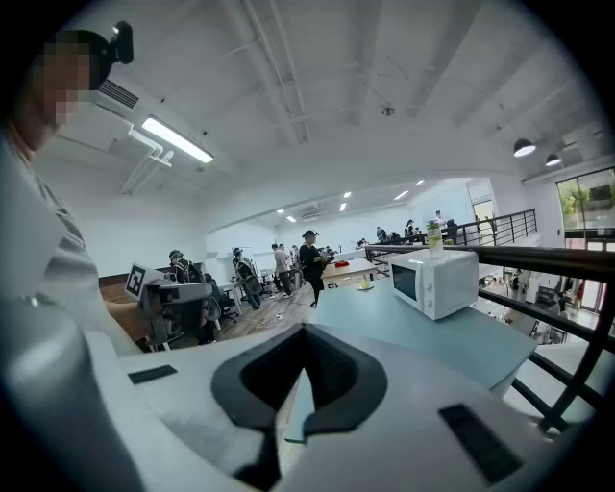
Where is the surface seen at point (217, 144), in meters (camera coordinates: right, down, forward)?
(-1.608, -1.864, 2.015)

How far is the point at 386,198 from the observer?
5097 mm

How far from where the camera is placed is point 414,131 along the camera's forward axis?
2.31 m

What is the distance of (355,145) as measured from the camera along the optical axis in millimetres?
2507

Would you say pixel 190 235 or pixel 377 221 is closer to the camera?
pixel 190 235

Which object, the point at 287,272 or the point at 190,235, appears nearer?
the point at 190,235

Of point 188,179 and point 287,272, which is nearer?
point 188,179

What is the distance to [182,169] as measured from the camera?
6.956ft

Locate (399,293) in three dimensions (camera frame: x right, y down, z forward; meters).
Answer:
(0.545, 0.266, 0.764)

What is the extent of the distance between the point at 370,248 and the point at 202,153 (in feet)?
9.66

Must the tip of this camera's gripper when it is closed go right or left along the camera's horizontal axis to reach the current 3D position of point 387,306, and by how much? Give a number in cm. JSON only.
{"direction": "right", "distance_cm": 46.1}

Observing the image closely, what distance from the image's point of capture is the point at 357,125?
2.38m

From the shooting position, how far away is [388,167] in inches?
97.25

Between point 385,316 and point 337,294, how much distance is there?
524 millimetres

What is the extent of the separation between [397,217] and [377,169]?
11.660 feet

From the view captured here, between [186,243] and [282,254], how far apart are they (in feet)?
7.85

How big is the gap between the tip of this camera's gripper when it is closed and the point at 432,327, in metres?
0.65

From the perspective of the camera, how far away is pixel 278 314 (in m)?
2.67

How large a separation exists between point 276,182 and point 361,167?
1.72m

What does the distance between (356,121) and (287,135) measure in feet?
4.82

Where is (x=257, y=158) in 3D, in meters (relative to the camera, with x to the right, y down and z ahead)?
(-1.094, -1.963, 2.742)

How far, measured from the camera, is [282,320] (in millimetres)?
2396

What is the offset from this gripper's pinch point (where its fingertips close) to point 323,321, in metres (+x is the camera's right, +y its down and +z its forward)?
(0.093, 0.351, 0.651)

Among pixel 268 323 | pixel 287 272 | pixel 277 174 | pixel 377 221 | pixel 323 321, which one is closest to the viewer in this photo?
pixel 323 321

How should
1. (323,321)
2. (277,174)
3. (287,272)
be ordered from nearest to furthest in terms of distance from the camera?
(323,321) < (277,174) < (287,272)

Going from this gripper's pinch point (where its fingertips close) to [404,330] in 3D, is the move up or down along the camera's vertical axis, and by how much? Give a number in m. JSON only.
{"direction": "down", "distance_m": 0.281}

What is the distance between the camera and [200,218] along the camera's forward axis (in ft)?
9.70
